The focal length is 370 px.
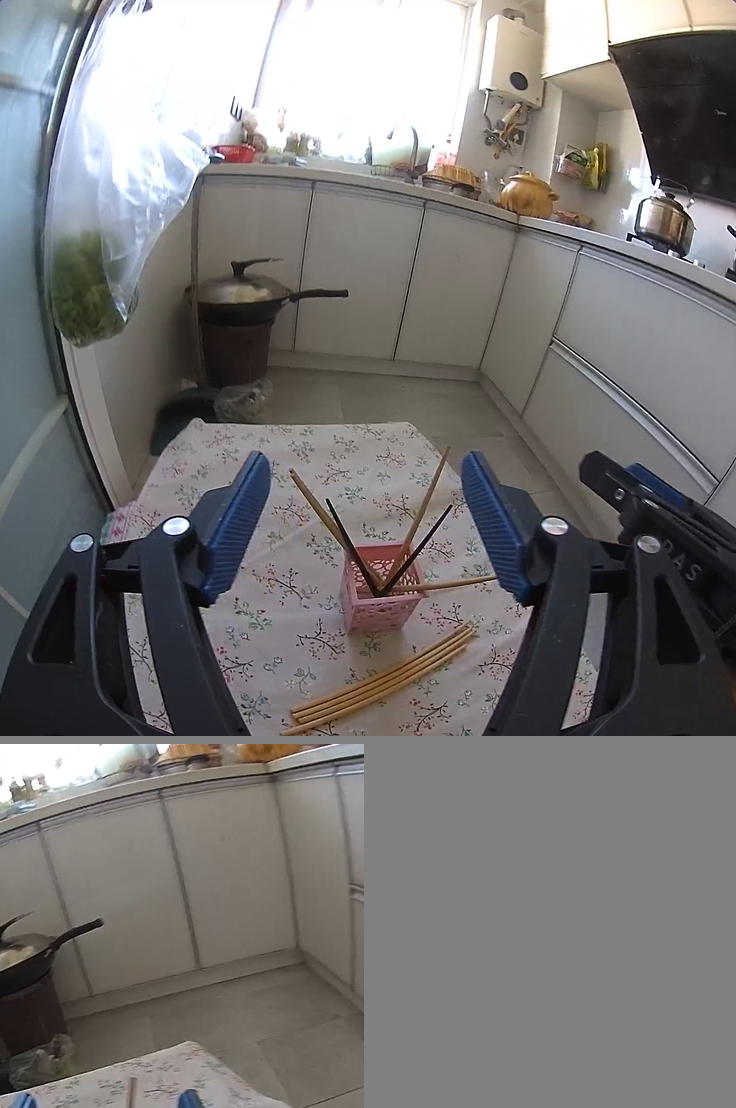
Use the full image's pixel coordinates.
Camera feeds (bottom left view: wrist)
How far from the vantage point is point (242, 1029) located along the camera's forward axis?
1.117 m

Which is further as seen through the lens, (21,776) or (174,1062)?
(21,776)

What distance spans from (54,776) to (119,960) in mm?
985

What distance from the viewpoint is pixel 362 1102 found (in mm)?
736

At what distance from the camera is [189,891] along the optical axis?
127.3cm

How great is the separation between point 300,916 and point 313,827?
0.374 meters

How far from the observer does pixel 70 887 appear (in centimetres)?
118.8

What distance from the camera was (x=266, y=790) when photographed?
1.220 meters

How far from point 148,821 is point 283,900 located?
0.553 metres

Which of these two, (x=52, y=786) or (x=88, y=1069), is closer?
(x=88, y=1069)

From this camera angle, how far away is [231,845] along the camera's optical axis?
1.256 meters

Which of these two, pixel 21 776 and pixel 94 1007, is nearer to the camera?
pixel 94 1007

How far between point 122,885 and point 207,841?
0.325 meters

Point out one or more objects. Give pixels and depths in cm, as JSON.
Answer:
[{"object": "floral cloth", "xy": [242, 1095], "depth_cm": 51.7}]

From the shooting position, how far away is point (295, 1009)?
1.166 meters

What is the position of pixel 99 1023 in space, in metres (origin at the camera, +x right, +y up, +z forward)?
(-0.297, -0.349, 1.285)

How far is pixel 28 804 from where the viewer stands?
59.22 inches

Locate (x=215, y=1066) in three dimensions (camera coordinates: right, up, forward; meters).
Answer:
(0.060, -0.227, 0.583)
